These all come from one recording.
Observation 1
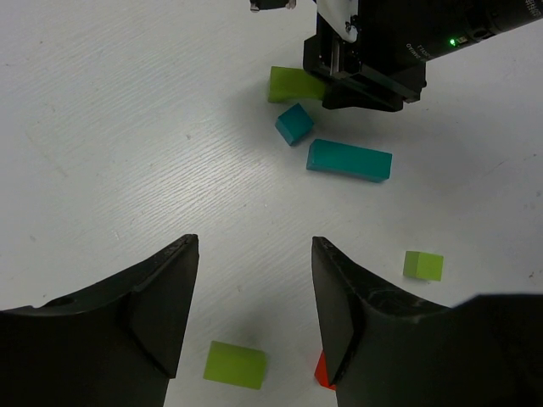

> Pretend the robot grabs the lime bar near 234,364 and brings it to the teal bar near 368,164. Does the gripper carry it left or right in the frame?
right
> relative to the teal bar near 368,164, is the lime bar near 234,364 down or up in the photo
down
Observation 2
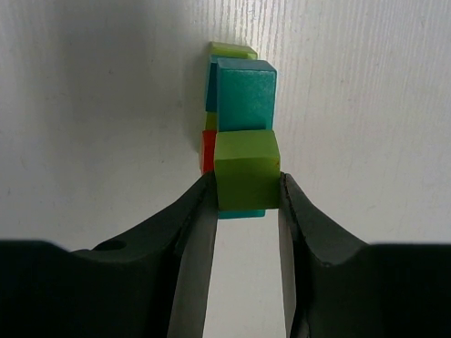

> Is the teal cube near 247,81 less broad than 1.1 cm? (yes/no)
No
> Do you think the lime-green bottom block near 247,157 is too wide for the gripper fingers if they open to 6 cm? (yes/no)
No
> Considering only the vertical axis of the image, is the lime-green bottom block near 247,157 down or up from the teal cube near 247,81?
down
